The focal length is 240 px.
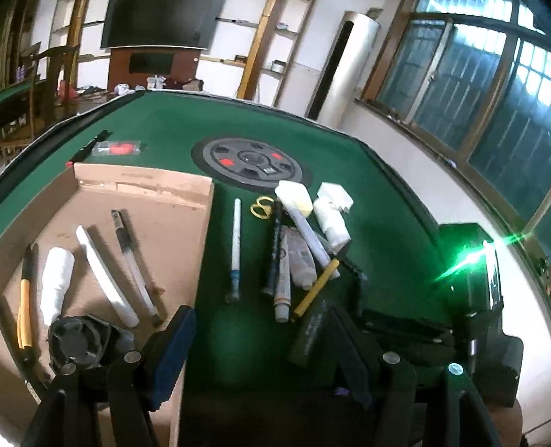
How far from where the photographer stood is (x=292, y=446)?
0.116m

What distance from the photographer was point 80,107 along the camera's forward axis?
1572mm

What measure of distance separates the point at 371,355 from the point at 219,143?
1.512 ft

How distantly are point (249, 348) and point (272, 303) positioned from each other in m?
0.052

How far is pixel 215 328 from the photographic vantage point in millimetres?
179

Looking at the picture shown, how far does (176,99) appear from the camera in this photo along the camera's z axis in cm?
65.1

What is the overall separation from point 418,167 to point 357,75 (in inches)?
45.13

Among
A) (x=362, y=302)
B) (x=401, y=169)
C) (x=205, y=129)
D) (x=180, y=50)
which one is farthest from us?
(x=180, y=50)

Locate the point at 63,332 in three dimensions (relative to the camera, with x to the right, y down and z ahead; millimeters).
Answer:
(-133, 65, 93)

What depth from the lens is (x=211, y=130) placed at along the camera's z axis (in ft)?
1.630

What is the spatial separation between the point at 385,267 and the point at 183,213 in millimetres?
283

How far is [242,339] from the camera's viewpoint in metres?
0.180

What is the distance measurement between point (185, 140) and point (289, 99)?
2264 millimetres

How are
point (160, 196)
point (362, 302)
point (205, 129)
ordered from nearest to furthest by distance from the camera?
point (362, 302)
point (160, 196)
point (205, 129)

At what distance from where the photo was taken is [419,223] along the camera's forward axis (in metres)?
0.489

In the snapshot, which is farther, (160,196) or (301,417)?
(160,196)

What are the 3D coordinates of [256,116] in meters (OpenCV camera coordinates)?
(-0.055, -0.333, 0.685)

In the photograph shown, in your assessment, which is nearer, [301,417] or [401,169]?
[301,417]

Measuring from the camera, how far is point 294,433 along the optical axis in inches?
4.91

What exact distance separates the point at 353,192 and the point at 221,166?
26.3 centimetres

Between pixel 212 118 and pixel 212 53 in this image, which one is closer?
pixel 212 118

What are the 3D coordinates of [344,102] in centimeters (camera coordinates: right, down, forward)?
(65.9, -115.3, 199.0)

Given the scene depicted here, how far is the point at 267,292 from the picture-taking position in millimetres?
216
